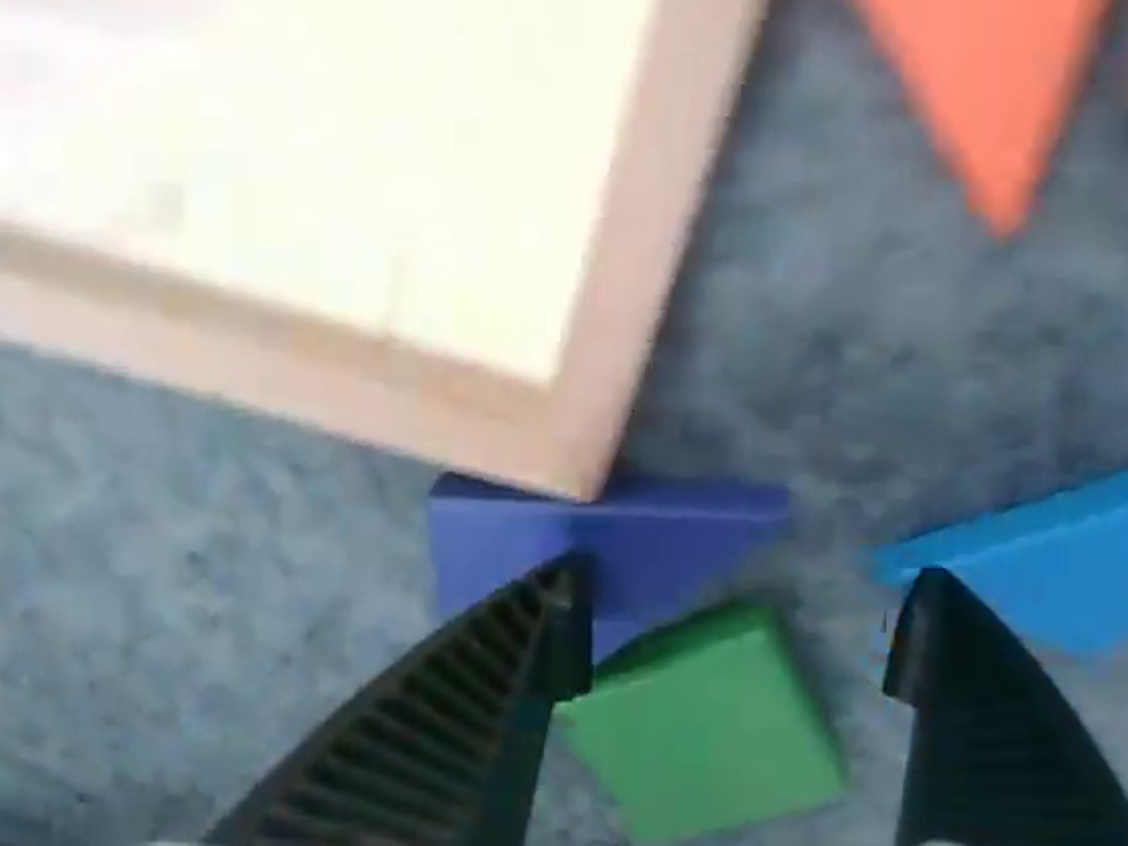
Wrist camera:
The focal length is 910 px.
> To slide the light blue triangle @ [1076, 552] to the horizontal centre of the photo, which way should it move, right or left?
Left.
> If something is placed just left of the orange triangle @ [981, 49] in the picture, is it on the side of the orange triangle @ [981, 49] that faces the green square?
Yes.
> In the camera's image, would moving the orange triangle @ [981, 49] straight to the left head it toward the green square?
Yes.
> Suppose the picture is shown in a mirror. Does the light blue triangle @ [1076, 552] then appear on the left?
Yes.
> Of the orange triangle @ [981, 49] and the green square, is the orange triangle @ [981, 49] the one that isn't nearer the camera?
No.
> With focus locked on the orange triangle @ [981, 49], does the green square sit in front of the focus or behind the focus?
Behind the focus.
